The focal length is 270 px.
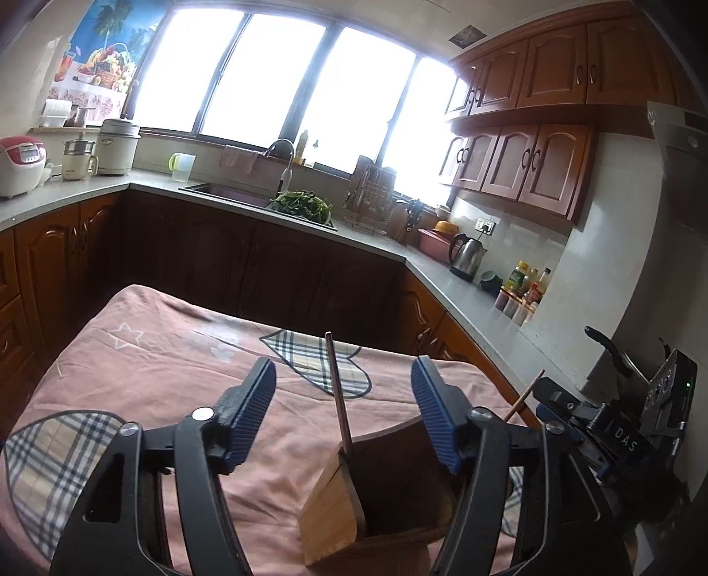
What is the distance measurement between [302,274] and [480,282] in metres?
0.93

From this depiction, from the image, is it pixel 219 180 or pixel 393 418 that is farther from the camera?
pixel 219 180

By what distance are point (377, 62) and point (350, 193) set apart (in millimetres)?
1134

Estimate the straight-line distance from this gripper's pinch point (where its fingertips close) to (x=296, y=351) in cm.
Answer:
33.9

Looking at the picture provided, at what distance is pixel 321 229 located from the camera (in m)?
1.20

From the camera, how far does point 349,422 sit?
34.8 cm

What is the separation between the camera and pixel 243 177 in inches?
59.71

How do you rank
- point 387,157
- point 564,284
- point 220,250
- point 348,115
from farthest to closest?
point 387,157
point 348,115
point 220,250
point 564,284

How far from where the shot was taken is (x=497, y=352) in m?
0.62

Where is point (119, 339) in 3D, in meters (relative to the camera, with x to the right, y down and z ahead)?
(-0.322, 0.070, 0.297)

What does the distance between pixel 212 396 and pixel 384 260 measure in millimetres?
1084

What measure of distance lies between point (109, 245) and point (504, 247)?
2.06m

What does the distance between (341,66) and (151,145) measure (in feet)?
4.75

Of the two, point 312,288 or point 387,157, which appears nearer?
point 312,288

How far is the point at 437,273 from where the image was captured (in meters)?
1.23

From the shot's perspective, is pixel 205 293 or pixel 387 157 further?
pixel 387 157

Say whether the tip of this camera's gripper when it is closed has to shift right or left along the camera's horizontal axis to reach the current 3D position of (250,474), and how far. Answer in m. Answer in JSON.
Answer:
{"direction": "left", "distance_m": 0.093}

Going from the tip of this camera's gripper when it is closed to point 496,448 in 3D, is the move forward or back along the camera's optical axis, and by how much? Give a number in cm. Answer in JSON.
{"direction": "back", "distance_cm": 7.0}

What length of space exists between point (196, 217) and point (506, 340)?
1305 millimetres

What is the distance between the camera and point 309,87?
1.51 metres

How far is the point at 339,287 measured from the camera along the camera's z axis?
1316 mm

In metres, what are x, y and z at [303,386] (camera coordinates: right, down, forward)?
(-0.055, 0.139, 0.379)

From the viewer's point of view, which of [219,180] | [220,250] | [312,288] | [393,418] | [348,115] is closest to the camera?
[393,418]

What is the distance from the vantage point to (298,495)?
224 millimetres

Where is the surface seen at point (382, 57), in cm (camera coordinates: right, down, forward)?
(30.8, -171.7, 145.4)

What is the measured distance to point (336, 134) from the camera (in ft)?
5.52

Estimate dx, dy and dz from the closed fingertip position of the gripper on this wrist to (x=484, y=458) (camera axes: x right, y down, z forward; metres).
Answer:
(0.041, 0.012, -0.072)
